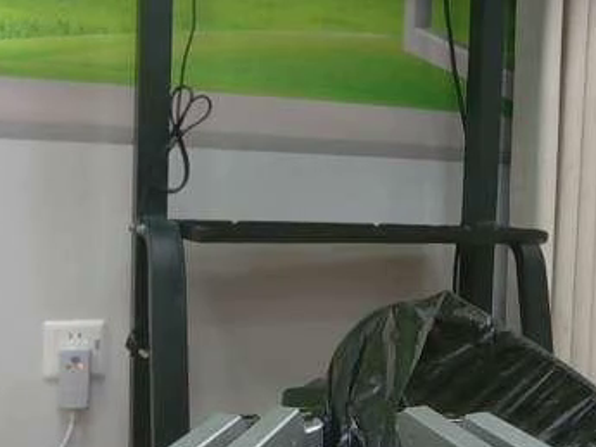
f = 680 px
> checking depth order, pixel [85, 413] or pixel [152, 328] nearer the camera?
Pixel [152, 328] is in front.
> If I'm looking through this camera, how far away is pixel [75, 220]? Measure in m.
Looks like 0.987 m.
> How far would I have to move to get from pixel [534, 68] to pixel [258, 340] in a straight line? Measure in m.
0.633 m or so.
